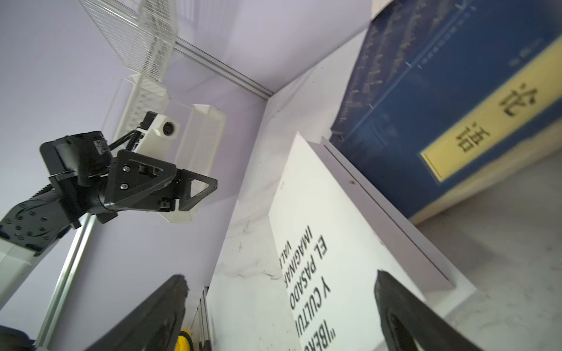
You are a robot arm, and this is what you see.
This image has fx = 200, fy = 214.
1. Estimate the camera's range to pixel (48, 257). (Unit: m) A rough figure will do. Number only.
0.54
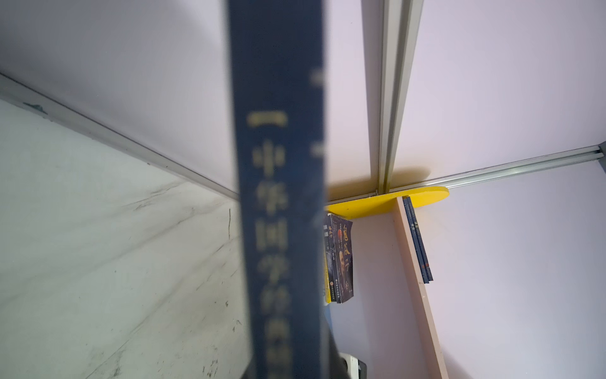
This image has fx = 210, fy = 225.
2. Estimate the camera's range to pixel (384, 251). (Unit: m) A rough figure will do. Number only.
0.70
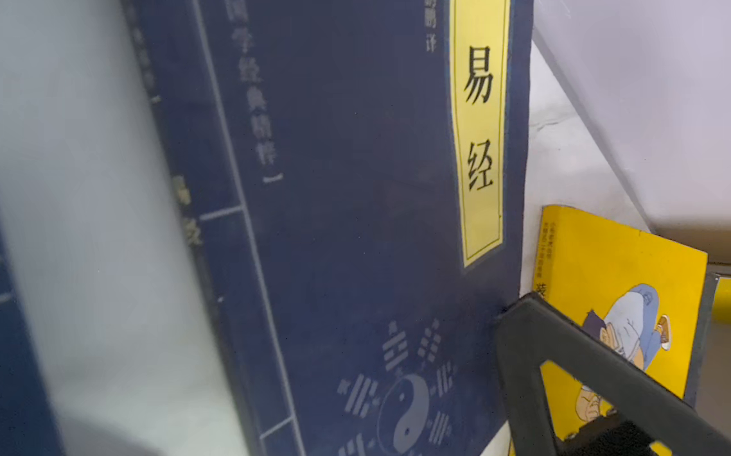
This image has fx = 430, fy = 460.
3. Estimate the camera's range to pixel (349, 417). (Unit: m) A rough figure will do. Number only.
0.12
